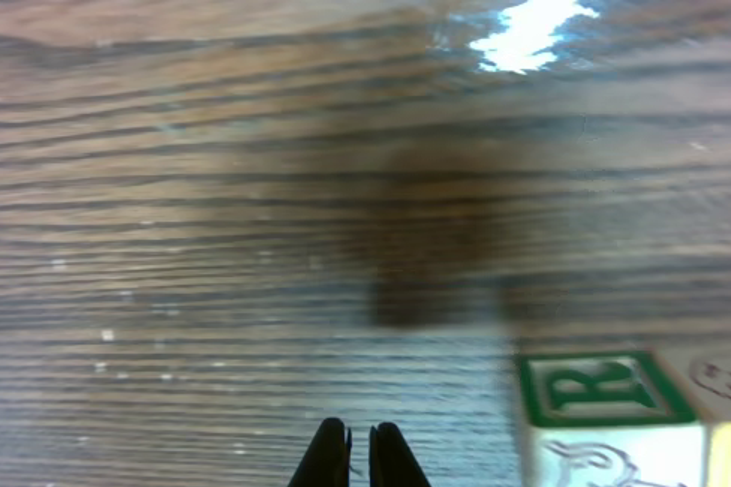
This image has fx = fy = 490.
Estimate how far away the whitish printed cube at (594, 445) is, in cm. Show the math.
Actual size ≈ 3.0 cm
Opposite edges: (526, 445), (703, 445)
Size in the image = 703 − 526 = 177 px
Depth = focal length × actual size ÷ size in the image = 490 × 3.0 ÷ 177 = 8.3 cm
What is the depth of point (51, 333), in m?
0.14
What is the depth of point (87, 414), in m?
0.14
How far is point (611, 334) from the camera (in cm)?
11.2
